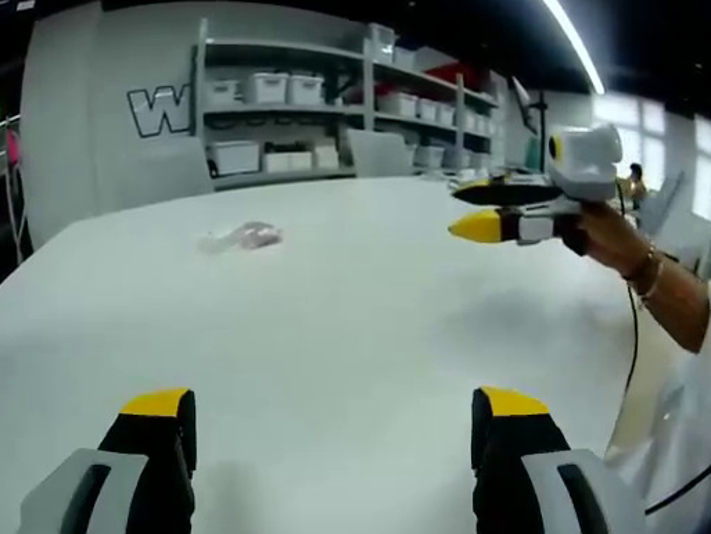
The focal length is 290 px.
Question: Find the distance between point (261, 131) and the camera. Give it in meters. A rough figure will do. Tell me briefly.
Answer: The camera sees point (261, 131) at a depth of 2.61 m.

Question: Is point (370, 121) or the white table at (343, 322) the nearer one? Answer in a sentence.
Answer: Weighing point (370, 121) against the white table at (343, 322) for camera distance, the nearer is the white table at (343, 322).

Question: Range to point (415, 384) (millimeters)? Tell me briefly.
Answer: Measured from the camera, point (415, 384) is 183 mm away.

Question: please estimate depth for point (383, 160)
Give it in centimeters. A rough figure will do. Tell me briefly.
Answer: The distance from the camera to point (383, 160) is 155 cm.

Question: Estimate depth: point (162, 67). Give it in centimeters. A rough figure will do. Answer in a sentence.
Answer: From the viewpoint of this photo, point (162, 67) is 177 cm away.

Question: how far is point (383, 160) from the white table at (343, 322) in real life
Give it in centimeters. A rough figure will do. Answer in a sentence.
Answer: The direct distance between the white table at (343, 322) and point (383, 160) works out to 146 cm.

